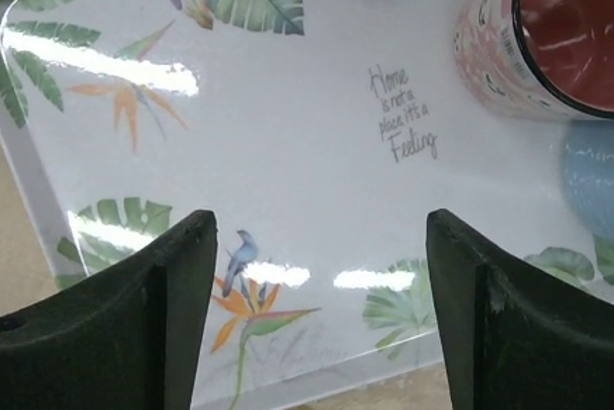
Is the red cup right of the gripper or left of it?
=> Right for the red cup.
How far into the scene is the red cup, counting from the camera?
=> Its depth is about 11.3 in.
